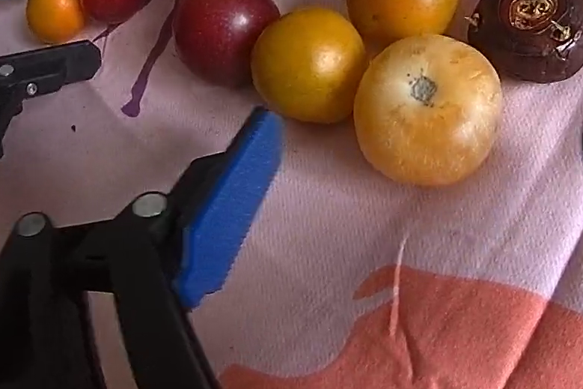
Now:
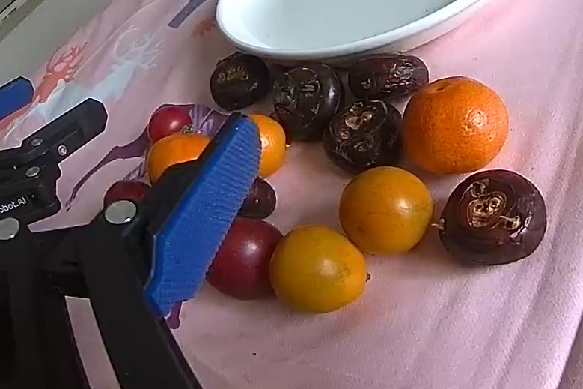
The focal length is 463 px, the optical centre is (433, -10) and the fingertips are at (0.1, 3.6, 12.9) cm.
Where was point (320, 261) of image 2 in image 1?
[316, 54]
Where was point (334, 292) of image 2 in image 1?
[327, 93]
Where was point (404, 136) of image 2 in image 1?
out of view
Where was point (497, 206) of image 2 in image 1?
[546, 10]
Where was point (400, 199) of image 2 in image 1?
out of view
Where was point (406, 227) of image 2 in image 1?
[428, 17]
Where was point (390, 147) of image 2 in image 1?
out of view
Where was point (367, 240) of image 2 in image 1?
[379, 26]
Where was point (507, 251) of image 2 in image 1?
[549, 65]
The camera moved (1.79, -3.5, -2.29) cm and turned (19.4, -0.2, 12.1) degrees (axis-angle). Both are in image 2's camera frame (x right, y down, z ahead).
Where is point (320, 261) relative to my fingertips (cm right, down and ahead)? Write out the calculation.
Same point in image 1: (316, 54)
Lens distortion: too large to triangulate
Depth by eye: about 14.4 cm
Right of the camera: about -4.1 cm
Down from the camera: about 9.9 cm
Offset = (right, down, depth) - fingertips = (-4.1, 9.9, 14.4) - (0.1, 3.6, 12.9) = (-4.2, 6.3, 1.5) cm
If I closed now, would that point be between the fingertips? no
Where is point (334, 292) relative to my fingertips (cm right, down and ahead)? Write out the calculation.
Same point in image 1: (327, 93)
Lens distortion: too large to triangulate
Depth by eye: about 13.8 cm
Right of the camera: about -3.6 cm
Down from the camera: about 10.9 cm
Offset = (right, down, depth) - fingertips = (-3.6, 10.9, 13.8) - (0.1, 3.6, 12.9) = (-3.7, 7.3, 0.9) cm
If I closed now, would that point be between the fingertips? no
